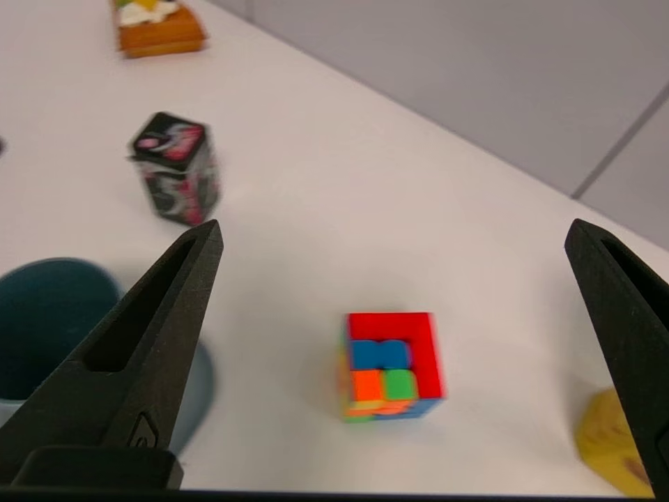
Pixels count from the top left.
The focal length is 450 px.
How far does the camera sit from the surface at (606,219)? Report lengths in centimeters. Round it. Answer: 43
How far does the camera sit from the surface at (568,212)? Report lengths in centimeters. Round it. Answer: 43
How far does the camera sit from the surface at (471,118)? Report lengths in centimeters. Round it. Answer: 44
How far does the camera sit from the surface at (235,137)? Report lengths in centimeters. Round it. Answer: 43
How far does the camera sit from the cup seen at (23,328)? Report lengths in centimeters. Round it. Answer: 26
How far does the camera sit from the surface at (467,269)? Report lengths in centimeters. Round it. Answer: 38
